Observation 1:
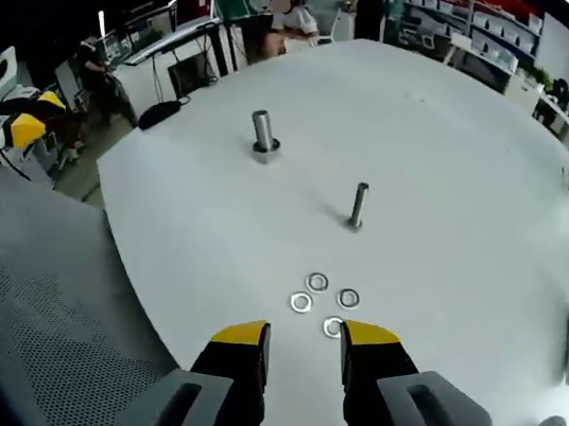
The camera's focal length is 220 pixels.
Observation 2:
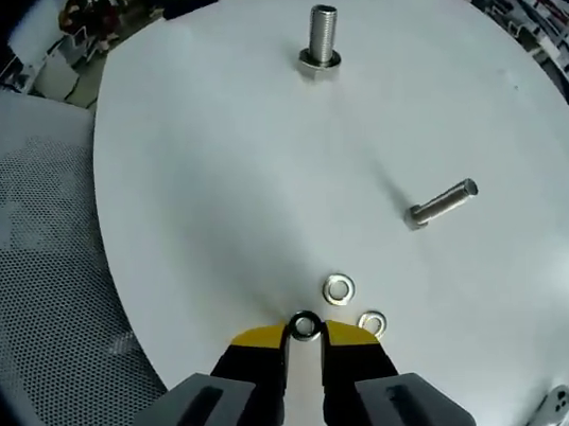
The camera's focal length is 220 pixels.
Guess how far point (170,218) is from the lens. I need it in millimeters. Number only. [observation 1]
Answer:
240
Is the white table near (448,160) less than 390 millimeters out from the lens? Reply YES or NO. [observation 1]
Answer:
YES
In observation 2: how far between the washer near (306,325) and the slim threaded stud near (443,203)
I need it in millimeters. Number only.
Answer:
104
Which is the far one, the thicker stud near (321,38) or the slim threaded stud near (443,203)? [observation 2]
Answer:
thicker stud
